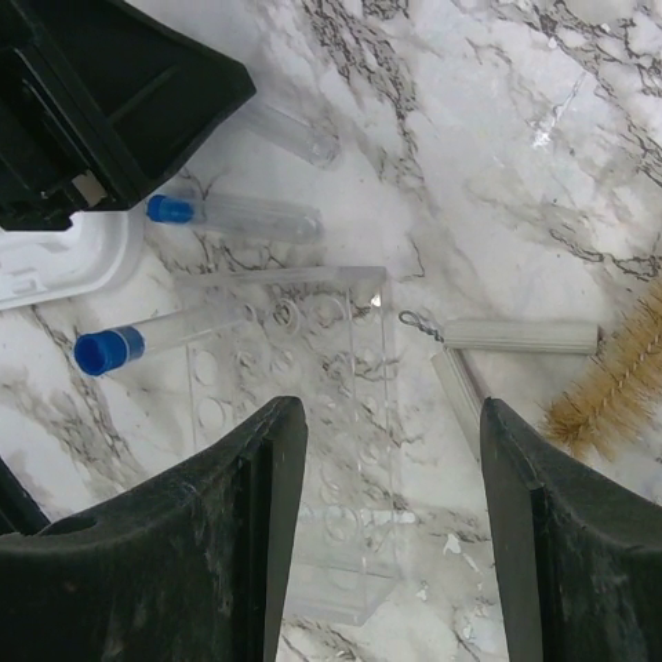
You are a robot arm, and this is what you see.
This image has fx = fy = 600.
Query: remaining TCP advance to the white lid, in centimetres?
Result: 13.5 cm.
Query: Please report the left/right offset of the blue cap at (109, 348) from the gripper. Answer in centimetres.
Result: Left 8.6 cm.
Query: How far to the side of the end effector does the white lid lie, in centimetres?
Result: Left 19.0 cm.
Query: If the end effector travels 2 cm straight along where it's pointed, does it stop short of the blue cap at (109, 348)? True or false?
Result: True.
